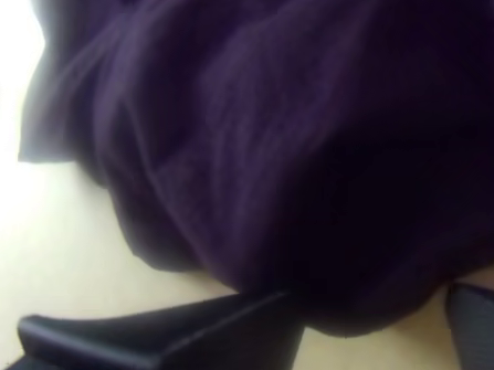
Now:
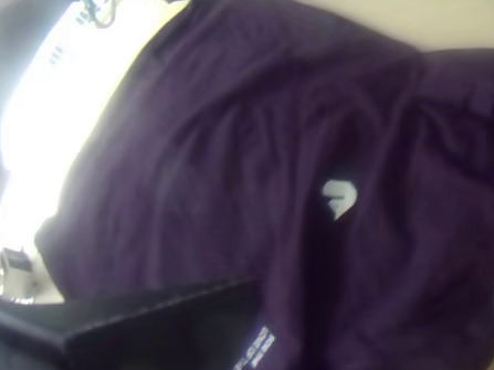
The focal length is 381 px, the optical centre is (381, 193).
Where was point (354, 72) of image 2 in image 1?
out of view
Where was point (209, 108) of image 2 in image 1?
out of view
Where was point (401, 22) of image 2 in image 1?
out of view
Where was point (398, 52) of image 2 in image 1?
out of view
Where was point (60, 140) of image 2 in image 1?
out of view
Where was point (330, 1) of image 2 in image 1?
out of view
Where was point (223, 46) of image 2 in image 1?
out of view
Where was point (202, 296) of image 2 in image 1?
on the gripper
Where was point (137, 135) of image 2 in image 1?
out of view
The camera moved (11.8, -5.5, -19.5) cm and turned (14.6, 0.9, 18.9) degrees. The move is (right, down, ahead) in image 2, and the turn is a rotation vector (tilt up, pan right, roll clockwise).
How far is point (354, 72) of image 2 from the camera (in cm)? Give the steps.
Match in image 1: out of view, so can't triangulate
Depth ≈ 36.7 cm
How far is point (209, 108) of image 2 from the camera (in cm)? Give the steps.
Match in image 1: out of view, so can't triangulate
Depth ≈ 39.3 cm
